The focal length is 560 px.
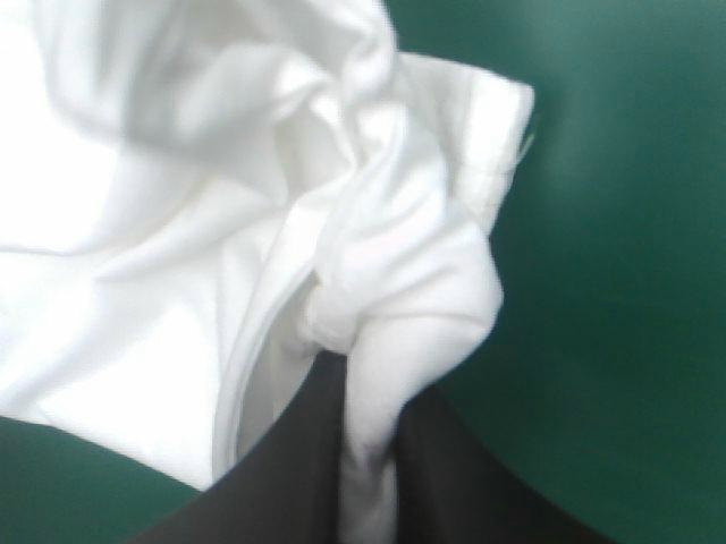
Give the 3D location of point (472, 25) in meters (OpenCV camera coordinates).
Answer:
(0.025, -0.049, 0.126)

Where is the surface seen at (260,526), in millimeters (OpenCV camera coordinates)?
(-11, 30, 61)

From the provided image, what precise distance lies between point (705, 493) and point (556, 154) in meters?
0.088

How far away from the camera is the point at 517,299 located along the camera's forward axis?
0.465ft

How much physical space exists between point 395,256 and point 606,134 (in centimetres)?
5.4

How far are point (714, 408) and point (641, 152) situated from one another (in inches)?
2.39

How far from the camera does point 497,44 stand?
12.6cm

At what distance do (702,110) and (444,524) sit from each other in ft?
0.313

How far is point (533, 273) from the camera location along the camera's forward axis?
13.8 cm

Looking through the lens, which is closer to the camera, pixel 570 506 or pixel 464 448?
pixel 464 448

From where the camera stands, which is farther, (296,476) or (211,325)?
(211,325)

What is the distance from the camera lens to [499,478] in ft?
0.243

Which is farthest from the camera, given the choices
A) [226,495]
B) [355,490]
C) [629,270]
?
[629,270]

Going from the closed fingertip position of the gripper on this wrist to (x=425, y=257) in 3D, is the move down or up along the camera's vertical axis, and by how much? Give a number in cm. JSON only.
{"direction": "up", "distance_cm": 3.0}

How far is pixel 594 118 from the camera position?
12.1cm

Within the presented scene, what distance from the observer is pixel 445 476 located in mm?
74

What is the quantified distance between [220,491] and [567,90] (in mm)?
103

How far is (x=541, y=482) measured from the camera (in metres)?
0.153

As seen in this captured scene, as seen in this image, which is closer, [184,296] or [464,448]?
[464,448]

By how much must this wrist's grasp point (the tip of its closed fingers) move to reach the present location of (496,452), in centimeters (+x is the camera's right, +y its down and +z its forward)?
(3.6, 2.5, 3.4)

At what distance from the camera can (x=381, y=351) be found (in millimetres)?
101

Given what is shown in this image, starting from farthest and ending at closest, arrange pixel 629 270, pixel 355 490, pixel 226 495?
pixel 629 270, pixel 355 490, pixel 226 495

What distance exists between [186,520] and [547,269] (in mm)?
101

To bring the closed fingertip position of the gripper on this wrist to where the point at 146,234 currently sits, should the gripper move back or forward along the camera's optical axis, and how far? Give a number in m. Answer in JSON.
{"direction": "forward", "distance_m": 0.034}

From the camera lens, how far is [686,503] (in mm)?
137

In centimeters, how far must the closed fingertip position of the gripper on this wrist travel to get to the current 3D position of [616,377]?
6.1

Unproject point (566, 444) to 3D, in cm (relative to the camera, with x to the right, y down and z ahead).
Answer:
(5.3, 5.2, 14.7)
